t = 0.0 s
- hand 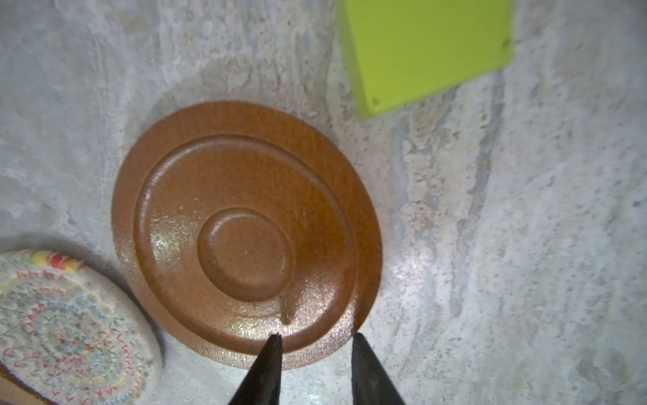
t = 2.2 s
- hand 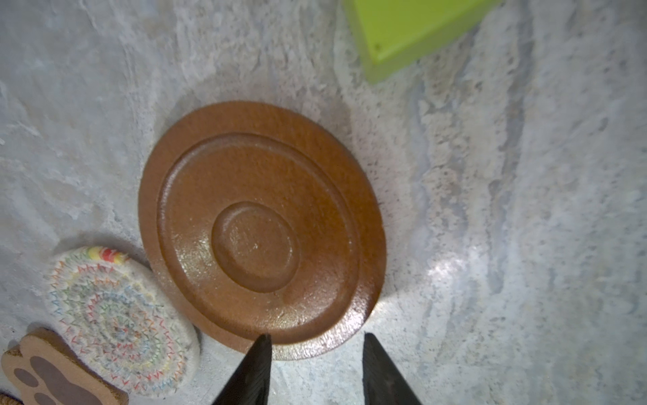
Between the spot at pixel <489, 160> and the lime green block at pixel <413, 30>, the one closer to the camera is the lime green block at pixel <413, 30>.
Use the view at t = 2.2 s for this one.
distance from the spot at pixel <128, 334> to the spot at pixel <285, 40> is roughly 18.1 cm
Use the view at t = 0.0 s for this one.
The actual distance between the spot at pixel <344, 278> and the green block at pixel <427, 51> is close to 7.4 cm.
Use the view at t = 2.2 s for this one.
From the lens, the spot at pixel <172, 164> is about 9.5 cm away.
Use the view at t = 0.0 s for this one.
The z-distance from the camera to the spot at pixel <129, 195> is 9.3 cm.
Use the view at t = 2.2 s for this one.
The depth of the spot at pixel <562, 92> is 7.0 cm.
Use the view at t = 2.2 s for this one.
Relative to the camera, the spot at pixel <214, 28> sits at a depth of 8.4 cm.
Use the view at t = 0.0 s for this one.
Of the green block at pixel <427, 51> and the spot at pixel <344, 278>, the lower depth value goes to the green block at pixel <427, 51>.
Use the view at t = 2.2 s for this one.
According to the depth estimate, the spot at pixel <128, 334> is 14.5 cm from the camera.
